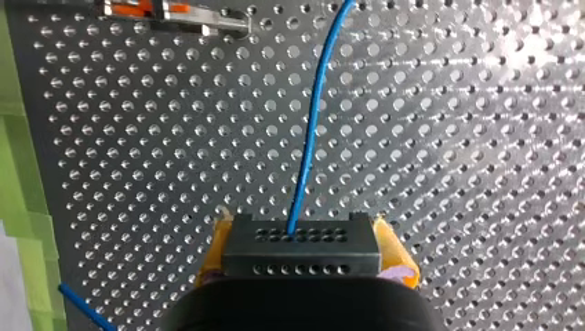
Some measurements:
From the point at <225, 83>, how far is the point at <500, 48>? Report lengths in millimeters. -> About 205 millimeters
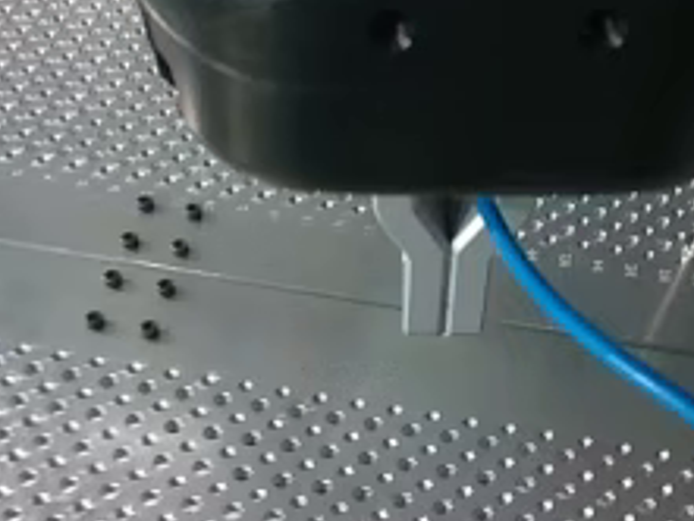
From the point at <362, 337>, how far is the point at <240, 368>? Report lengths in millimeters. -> About 70 millimeters
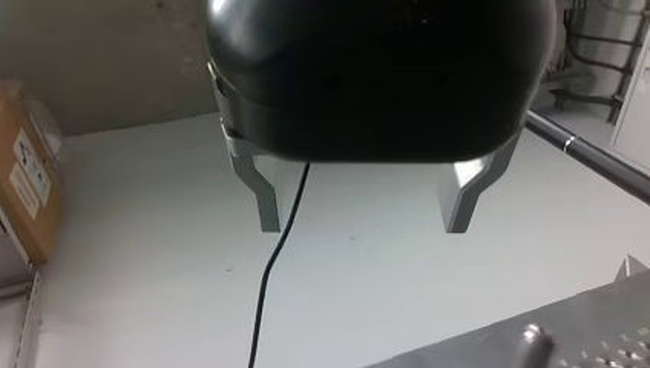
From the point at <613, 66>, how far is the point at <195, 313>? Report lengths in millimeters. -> About 1971 millimeters
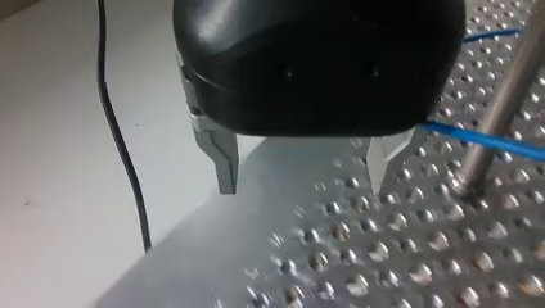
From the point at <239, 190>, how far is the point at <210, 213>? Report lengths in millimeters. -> About 21 millimeters
